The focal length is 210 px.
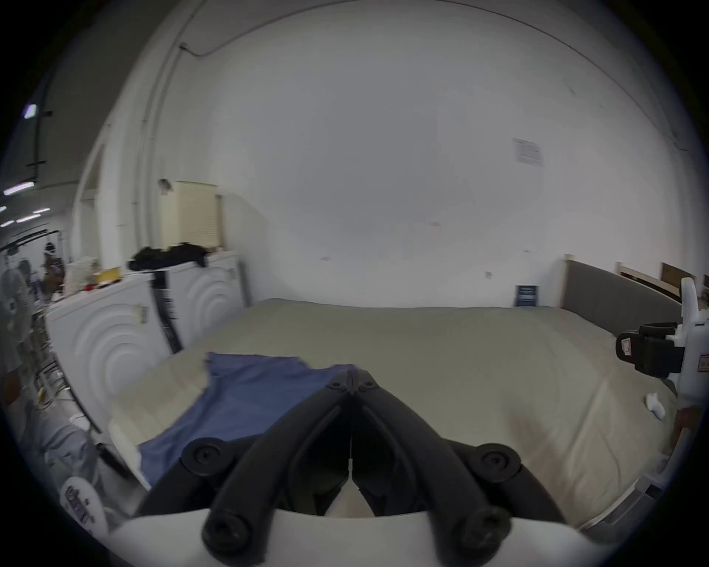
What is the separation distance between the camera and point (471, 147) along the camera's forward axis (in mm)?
909

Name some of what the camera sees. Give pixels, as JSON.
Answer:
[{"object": "paper sheet", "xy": [529, 152]}]

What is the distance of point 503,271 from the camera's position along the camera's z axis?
3.455ft

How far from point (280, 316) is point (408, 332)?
644 millimetres

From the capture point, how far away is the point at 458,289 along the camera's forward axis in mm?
1135

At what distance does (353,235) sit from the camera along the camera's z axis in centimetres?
117.5

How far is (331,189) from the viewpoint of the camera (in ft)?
3.70

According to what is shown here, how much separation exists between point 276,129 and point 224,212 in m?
0.70

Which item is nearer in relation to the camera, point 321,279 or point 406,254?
point 406,254

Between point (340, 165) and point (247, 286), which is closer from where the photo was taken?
point (340, 165)

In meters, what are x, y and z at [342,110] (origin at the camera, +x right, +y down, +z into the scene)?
(-0.076, -1.044, 0.976)

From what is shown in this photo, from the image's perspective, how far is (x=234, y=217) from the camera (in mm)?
1291

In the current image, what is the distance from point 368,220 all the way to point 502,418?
1076 millimetres

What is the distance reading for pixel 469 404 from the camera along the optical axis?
17.19 inches

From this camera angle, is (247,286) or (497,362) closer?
(497,362)

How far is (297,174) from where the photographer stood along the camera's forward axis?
44.67 inches

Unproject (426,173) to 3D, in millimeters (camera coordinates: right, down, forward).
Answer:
(391, -610, 1007)

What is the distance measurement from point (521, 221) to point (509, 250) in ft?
0.67
